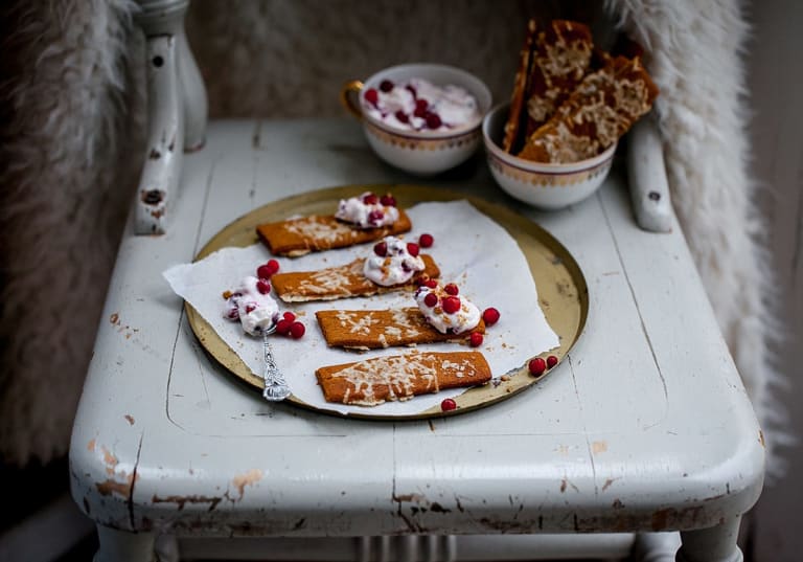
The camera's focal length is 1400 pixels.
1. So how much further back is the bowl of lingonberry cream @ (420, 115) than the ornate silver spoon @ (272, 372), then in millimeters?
I'd say 179 mm.
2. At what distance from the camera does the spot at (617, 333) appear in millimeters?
977 mm, roughly.
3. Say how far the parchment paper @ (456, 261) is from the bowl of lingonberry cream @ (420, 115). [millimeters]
I'd say 140 mm.
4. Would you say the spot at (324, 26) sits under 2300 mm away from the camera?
yes
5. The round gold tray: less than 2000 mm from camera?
yes
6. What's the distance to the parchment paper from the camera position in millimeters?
Around 1038 mm.
